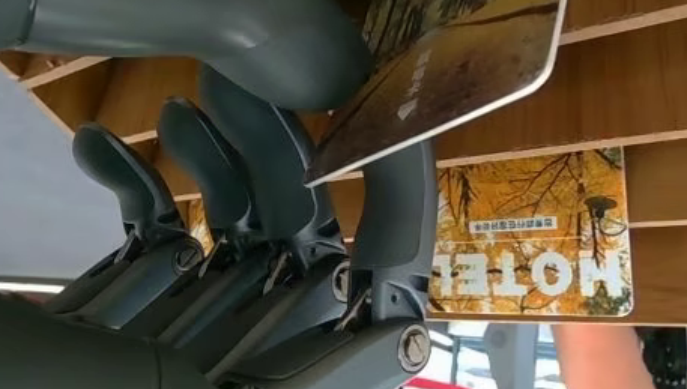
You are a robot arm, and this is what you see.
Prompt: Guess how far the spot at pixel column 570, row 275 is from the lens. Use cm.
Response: 15.8 centimetres, roughly.

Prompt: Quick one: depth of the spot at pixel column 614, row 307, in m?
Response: Around 0.151 metres.

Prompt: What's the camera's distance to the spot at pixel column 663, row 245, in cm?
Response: I'd estimate 16.8 centimetres.

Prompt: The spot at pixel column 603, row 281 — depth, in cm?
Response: About 15.2 centimetres.

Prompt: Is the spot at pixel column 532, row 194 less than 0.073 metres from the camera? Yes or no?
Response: no

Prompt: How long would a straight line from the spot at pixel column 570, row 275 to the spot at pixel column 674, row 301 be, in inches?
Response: 1.2 inches

